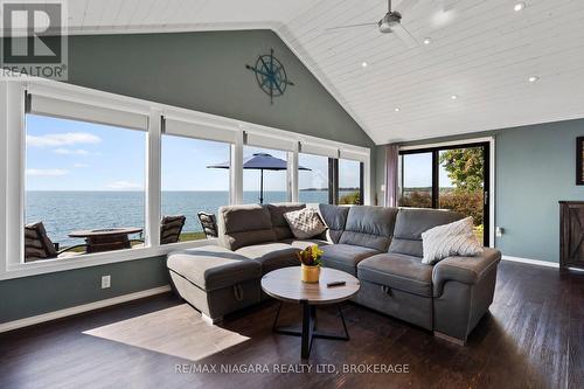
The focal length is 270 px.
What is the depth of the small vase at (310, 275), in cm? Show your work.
Opposite edges: (301, 273), (320, 273)
Actual size ~ 14.9 cm
Size in the image = 320 - 301 = 19 px
Depth = focal length * actual size / size in the image = 270 * 14.9 / 19 = 211.7 cm
